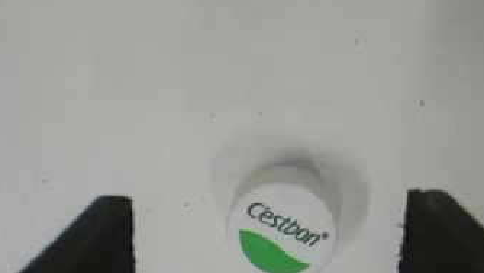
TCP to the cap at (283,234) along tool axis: 1 in.
